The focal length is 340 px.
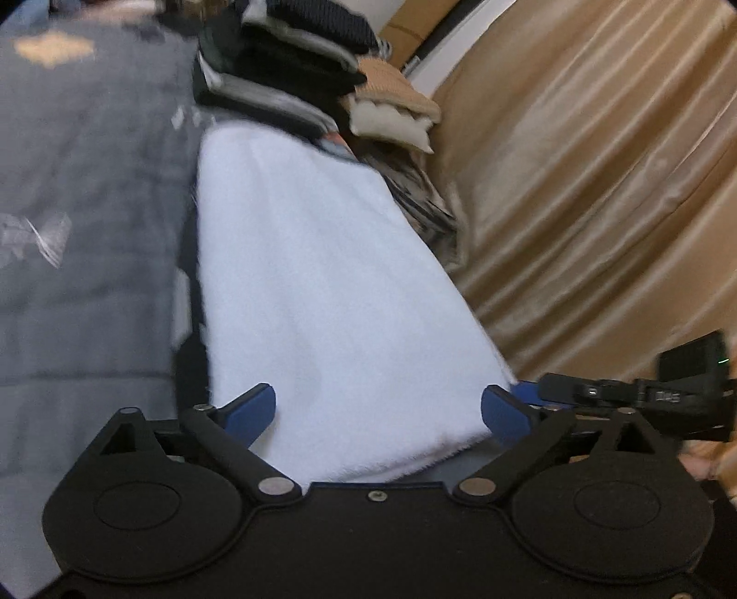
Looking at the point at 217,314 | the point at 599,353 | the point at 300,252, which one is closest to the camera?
the point at 217,314

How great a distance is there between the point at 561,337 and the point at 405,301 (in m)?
0.809

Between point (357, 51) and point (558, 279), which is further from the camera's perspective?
point (558, 279)

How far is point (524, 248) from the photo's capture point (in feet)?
3.131

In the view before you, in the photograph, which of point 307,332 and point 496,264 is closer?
point 307,332

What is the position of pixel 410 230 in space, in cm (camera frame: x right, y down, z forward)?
(2.9, -7.1, 32.4)

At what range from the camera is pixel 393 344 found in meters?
0.222

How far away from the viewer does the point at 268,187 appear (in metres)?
0.239

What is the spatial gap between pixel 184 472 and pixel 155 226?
9.40 inches

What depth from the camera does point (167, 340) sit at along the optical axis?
0.180 m

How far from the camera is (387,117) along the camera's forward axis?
1.091m

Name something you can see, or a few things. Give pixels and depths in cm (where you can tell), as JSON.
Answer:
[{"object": "grey quilted bed", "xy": [83, 194]}, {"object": "white fluffy garment", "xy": [332, 286], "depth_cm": 22.1}]

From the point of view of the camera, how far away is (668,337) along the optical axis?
633 mm

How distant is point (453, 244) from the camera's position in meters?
1.172

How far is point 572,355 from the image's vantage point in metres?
0.843

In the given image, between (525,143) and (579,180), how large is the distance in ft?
0.761

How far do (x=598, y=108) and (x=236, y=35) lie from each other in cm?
94.9

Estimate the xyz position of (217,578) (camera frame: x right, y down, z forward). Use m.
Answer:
(-0.025, 0.042, 0.035)
